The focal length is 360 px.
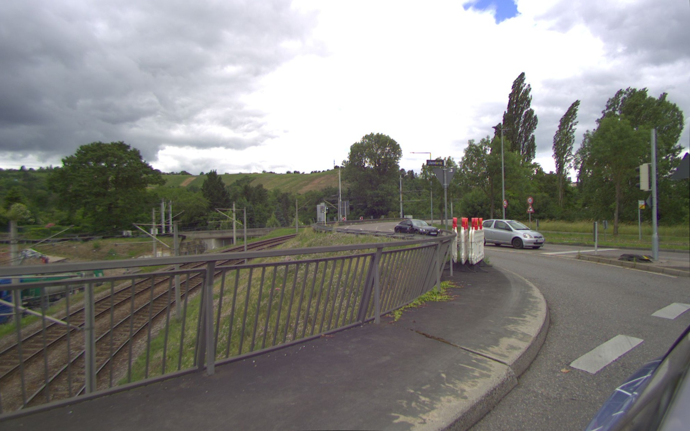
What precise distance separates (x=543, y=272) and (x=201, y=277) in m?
30.5

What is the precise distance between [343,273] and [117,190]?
245ft

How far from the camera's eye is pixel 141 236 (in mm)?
62625

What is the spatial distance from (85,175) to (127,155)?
27.1 feet

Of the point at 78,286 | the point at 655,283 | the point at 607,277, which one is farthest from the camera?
the point at 78,286

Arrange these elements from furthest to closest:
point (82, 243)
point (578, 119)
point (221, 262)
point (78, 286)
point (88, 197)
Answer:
point (88, 197) → point (82, 243) → point (578, 119) → point (221, 262) → point (78, 286)

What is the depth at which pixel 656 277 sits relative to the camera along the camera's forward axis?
29.3ft

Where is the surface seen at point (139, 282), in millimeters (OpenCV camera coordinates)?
(-17415, 5951, 30907)

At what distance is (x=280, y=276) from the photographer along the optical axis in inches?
743

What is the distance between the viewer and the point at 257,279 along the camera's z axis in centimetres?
2212

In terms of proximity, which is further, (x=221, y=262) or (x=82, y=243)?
(x=82, y=243)

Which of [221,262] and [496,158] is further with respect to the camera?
[221,262]

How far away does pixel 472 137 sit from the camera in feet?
124

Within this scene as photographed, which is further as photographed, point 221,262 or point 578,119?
point 578,119

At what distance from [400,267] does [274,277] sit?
10.2 metres

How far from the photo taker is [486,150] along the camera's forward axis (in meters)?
40.5

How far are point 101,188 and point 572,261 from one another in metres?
79.6

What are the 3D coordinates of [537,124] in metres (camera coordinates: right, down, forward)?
(40.09, -16.99, 72.66)

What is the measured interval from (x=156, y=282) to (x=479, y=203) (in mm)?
43237

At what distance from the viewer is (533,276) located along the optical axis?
29.6ft

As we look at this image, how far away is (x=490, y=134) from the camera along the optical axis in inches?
1484

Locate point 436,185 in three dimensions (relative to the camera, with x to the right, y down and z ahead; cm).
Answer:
(1293, -327, 4779)

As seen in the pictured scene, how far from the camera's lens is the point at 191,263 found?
39.1m
